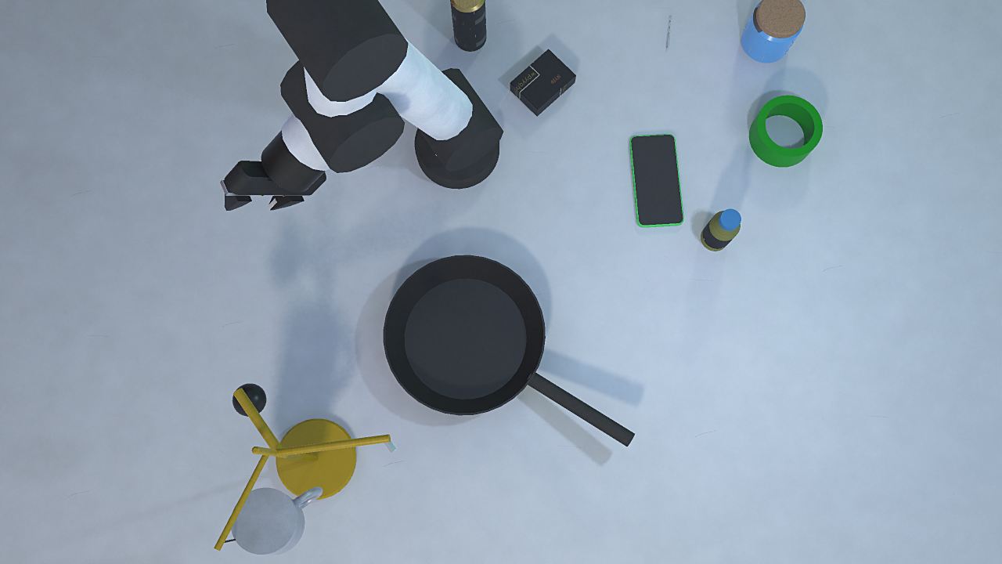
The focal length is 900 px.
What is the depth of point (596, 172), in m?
1.43
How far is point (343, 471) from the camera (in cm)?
131.4
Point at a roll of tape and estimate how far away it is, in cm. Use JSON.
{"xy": [797, 113], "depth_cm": 142.8}
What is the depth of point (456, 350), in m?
1.36
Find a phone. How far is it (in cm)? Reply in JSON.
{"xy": [656, 180], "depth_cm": 141.8}
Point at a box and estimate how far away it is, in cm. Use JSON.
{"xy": [542, 82], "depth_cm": 143.3}
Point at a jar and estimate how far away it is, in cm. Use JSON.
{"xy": [773, 29], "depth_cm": 138.0}
